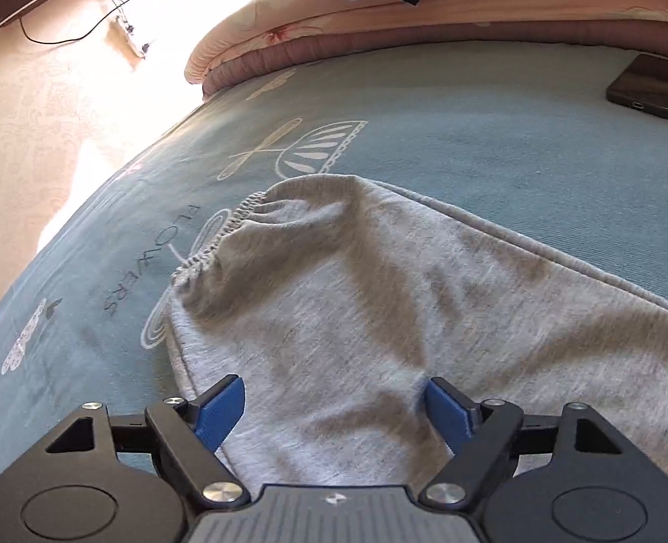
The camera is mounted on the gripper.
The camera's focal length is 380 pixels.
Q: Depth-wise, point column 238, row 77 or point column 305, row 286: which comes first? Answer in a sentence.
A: It's point column 305, row 286.
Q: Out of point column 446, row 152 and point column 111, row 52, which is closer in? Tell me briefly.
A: Point column 446, row 152.
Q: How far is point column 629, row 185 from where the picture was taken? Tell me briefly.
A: Roughly 18.3 cm.
